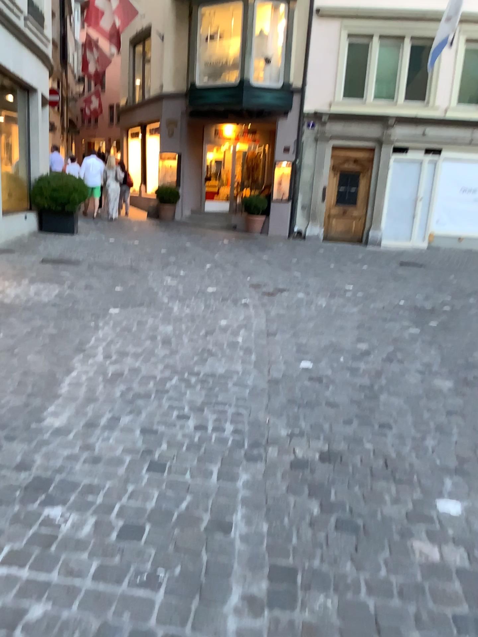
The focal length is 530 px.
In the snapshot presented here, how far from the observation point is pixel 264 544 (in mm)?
1855

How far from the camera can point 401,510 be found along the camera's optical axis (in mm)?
2092

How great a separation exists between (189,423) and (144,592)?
3.80ft

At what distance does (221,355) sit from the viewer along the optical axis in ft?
12.4

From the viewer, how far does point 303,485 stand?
2.24 m

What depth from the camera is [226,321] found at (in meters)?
4.64

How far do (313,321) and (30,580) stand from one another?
3.53 metres

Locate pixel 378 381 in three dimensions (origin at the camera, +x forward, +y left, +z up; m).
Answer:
(3.49, -0.93, -0.46)

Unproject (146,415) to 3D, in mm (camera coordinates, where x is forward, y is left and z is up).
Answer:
(2768, 478, -546)

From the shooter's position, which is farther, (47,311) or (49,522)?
(47,311)

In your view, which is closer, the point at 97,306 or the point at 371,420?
the point at 371,420

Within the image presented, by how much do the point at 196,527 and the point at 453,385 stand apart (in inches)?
86.9

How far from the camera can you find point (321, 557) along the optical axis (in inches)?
71.1

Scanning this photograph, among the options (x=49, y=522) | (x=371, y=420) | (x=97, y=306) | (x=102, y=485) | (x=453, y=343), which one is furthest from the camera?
(x=97, y=306)

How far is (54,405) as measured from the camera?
9.11 ft

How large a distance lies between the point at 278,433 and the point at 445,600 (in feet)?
3.82

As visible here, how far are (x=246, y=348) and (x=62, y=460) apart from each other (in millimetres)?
1925

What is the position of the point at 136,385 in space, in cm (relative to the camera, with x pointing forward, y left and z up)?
(314, 60, -44)

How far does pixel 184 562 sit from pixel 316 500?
25.0 inches

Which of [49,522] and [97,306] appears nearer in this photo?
[49,522]

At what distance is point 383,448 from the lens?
102 inches

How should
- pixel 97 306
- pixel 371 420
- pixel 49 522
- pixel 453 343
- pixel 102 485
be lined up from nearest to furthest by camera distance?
pixel 49 522, pixel 102 485, pixel 371 420, pixel 453 343, pixel 97 306

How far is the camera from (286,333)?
4.40 m
